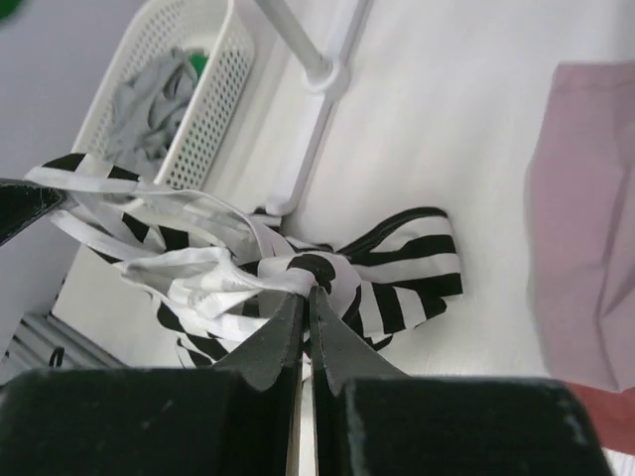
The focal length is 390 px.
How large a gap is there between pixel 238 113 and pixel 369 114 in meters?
0.21

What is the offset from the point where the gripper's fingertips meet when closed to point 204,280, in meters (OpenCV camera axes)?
(-0.050, -0.001, 0.038)

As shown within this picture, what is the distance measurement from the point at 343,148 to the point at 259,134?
13.9 cm

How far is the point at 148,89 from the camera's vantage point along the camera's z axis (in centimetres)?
59.4

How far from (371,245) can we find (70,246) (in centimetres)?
62.6

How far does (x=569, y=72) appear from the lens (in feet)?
1.18

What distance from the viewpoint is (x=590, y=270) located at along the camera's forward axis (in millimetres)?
288

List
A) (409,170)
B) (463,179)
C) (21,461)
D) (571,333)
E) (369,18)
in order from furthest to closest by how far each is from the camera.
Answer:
(369,18), (409,170), (463,179), (571,333), (21,461)

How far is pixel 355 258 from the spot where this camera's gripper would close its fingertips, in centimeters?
24.8

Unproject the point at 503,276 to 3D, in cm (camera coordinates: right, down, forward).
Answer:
(16.5, 3.1, 34.3)

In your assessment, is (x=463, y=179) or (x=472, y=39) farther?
(x=472, y=39)

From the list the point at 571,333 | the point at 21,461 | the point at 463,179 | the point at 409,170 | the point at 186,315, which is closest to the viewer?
the point at 21,461

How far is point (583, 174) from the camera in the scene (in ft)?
1.01

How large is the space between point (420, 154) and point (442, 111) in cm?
5.3

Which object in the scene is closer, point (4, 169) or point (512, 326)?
point (512, 326)

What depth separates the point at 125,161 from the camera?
539 millimetres

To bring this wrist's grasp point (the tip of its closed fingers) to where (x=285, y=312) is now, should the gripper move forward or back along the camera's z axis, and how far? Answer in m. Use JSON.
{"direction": "back", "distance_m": 0.037}

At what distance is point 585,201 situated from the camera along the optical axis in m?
0.30

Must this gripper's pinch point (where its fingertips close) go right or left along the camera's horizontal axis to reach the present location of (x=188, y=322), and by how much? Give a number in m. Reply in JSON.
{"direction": "left", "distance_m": 0.063}

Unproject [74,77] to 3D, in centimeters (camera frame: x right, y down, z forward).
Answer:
(-42.6, -28.7, 67.5)

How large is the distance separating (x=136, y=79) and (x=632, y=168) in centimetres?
66.4

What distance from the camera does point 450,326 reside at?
35.2 cm

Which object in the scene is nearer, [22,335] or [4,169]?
[4,169]

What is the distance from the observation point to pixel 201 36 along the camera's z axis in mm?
636

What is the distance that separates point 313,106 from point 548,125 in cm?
25.8

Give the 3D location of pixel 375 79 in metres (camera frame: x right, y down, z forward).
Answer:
(0.071, -0.197, 0.471)

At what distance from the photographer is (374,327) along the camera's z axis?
0.30 metres
